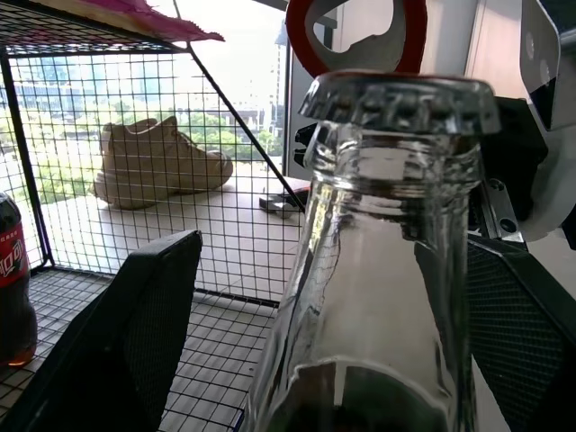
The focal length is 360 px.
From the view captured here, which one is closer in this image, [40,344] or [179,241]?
[179,241]

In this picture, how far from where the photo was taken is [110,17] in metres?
0.17

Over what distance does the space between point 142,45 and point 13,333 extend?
0.662ft

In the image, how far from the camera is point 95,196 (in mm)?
551

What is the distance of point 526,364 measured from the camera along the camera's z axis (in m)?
0.07

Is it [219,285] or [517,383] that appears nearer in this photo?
[517,383]

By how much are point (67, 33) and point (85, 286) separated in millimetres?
215

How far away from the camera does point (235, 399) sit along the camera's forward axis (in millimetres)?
208

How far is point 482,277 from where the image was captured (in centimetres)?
7.4

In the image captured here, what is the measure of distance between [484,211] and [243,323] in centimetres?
19.9

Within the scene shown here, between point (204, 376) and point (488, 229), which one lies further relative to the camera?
point (204, 376)

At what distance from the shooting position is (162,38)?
22.0 centimetres

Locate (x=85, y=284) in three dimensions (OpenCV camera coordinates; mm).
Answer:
(-186, 63, 326)

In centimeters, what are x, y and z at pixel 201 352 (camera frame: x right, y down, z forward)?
(-6.0, 9.5, 24.7)

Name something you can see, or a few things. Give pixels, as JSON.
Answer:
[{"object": "cap", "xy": [400, 100]}]

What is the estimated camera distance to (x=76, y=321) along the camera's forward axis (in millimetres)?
62

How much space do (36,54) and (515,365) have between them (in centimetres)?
37.5

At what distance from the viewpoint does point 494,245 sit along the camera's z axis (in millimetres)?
74
